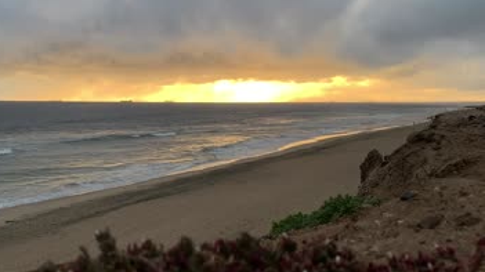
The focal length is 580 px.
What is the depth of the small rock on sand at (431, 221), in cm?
603.5
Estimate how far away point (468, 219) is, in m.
5.836
